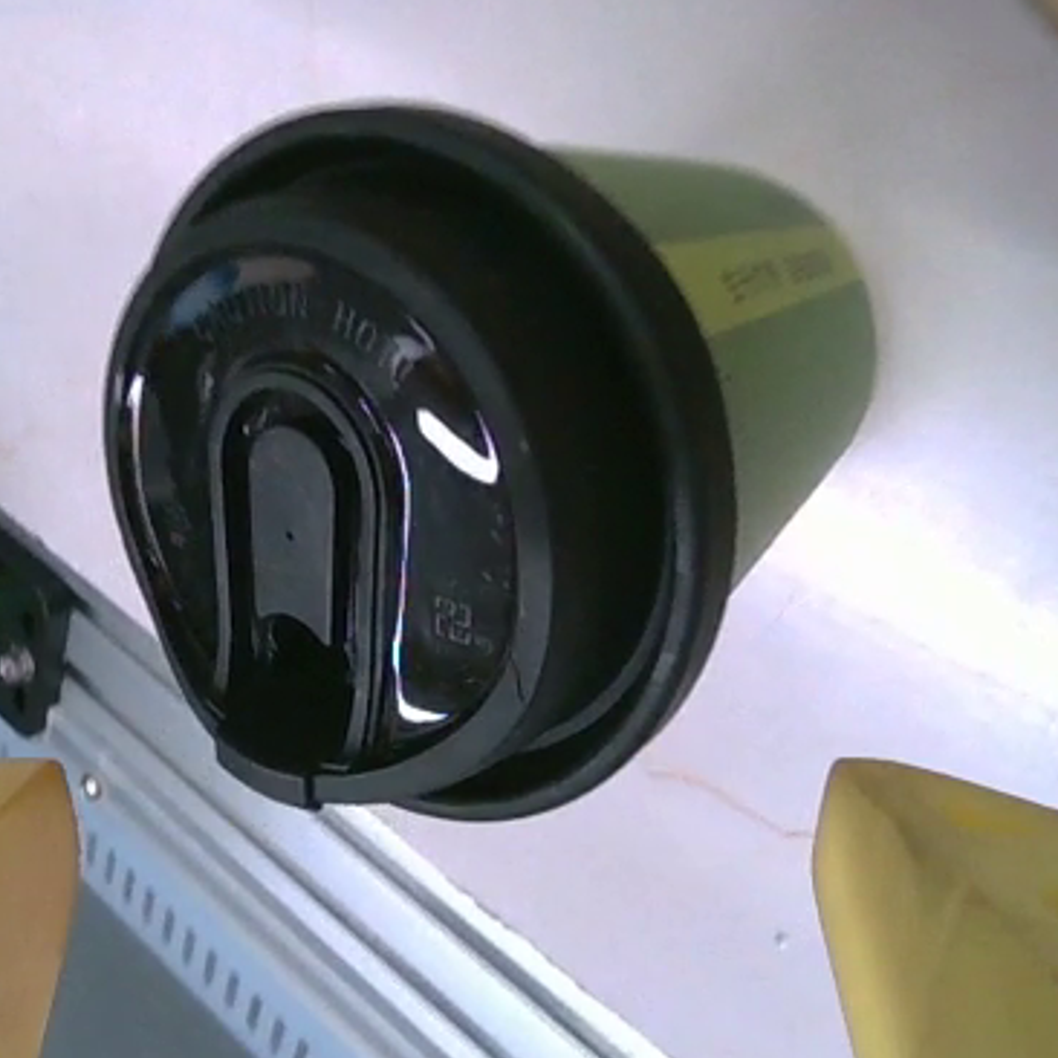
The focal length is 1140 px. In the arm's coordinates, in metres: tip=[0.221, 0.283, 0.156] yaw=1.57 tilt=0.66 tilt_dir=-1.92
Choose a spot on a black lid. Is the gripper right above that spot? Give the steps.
Black lid: pixel (420, 461)
Going straight down, the gripper lands at: (620, 677)
Error right in the image ~ -0.020 m
Error up in the image ~ 0.022 m
Image right, in the arm's axes = (cos(yaw), sin(yaw)) = (cos(1.57), sin(1.57)) = (0.001, 1.000)
Image up, in the arm's axes = (-sin(yaw), cos(yaw)) = (-1.000, 0.001)
Move = error right * image right + error up * image up = -0.020 * (0.001, 1.000) + 0.022 * (-1.000, 0.001) = (-0.022, -0.020) m
Target = tip + move = (0.221, 0.283) + (-0.022, -0.020) = (0.199, 0.263) m
Length of the move = sqrt((-0.022)**2 + (-0.020)**2) = 0.030 m
Lined up (within 0.02 m)? 0.030 >= 0.02, so no
